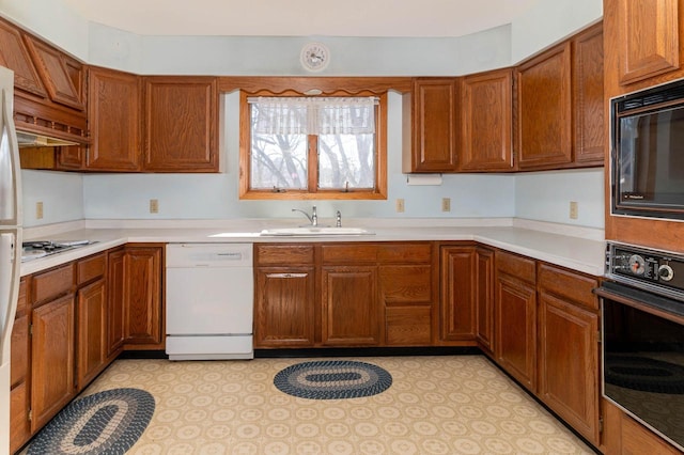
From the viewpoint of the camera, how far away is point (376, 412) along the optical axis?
2.32 metres

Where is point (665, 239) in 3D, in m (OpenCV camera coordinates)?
(1.12, 0.04, 1.50)

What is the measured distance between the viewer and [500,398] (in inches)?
97.8

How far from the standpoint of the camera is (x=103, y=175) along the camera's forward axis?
3490 mm

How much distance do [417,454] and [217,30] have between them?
9.92 ft

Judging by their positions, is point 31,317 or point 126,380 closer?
point 31,317

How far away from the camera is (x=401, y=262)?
3.08m

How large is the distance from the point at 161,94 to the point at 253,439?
247 centimetres

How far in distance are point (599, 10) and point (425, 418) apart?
2.30m

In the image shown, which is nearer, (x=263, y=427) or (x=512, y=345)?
(x=263, y=427)

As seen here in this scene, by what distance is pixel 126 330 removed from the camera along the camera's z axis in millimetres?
2973

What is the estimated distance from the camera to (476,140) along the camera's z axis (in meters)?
3.22

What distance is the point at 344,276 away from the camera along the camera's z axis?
10.0 feet

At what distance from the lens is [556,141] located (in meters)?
2.63

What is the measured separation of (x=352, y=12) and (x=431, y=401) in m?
2.51

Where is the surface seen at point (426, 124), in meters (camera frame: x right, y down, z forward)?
(0.64, -0.78, 3.29)

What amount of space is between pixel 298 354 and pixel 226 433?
3.30 ft

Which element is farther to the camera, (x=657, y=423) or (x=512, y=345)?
(x=512, y=345)

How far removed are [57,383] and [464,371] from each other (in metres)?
2.34

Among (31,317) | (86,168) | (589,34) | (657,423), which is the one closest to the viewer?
(657,423)

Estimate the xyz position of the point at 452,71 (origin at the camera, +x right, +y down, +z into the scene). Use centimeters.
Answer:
(84, -119, 329)

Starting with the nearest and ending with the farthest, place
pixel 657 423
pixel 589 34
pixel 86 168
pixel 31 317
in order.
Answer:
pixel 657 423 → pixel 31 317 → pixel 589 34 → pixel 86 168

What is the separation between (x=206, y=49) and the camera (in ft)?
10.7
